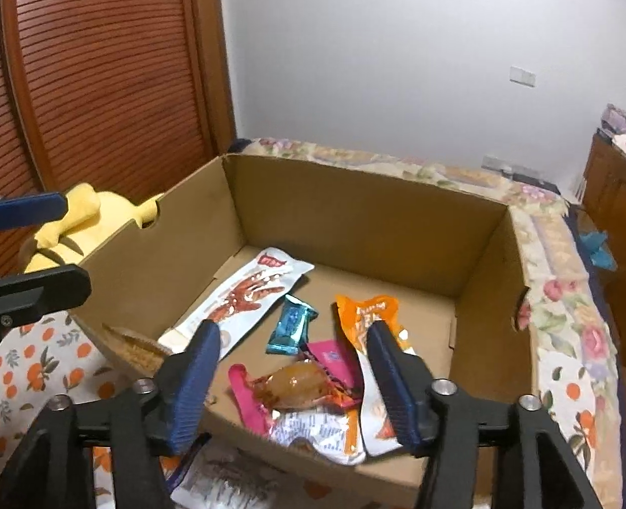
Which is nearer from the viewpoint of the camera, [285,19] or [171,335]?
[171,335]

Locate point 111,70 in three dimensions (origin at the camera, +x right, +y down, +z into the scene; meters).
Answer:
(-0.588, -0.545, 0.653)

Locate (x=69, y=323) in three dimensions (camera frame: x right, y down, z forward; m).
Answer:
(-0.298, 0.088, 0.289)

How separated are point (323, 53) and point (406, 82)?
54.5 cm

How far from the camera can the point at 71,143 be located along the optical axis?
615 mm

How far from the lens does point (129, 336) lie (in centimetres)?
16.9

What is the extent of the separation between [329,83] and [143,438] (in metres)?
2.064

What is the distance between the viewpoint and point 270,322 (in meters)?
0.301

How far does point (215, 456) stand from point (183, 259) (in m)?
0.193

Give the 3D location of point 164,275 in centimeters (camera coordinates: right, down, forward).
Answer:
(-14.4, 2.2, 27.7)

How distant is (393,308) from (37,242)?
0.671m

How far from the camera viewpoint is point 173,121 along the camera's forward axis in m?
0.966

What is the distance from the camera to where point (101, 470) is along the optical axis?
0.554 ft

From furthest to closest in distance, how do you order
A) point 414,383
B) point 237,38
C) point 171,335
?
point 237,38
point 171,335
point 414,383

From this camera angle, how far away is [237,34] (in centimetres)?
171.0

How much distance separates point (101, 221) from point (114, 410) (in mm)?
674

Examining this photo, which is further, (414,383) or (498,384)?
(498,384)

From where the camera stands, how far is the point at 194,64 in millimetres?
954

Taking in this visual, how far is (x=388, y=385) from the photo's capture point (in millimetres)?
89

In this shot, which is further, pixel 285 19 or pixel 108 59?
pixel 285 19

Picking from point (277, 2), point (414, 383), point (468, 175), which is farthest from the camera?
point (277, 2)

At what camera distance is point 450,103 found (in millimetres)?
1583

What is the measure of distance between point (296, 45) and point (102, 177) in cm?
153.2
